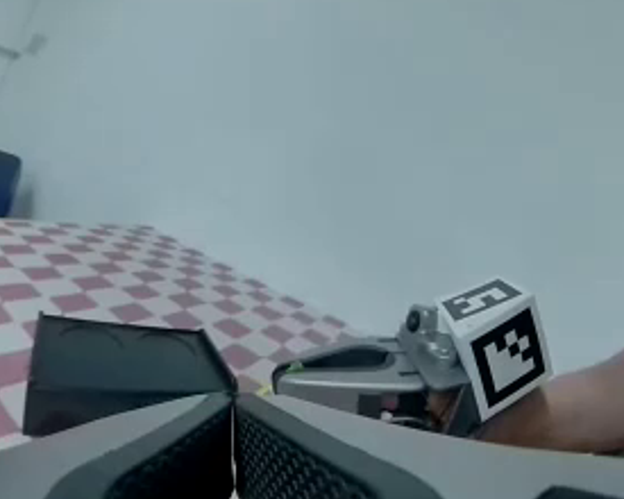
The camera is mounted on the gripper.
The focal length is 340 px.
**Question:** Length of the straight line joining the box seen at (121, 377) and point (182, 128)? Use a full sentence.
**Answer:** The distance separating the box seen at (121, 377) and point (182, 128) is roughly 1119 millimeters.

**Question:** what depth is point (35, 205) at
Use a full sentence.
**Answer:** Relative to the camera, point (35, 205) sits at a depth of 1595 millimeters.

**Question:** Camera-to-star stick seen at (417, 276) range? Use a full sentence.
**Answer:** I'd need a view that shows the star stick, and this one doesn't.

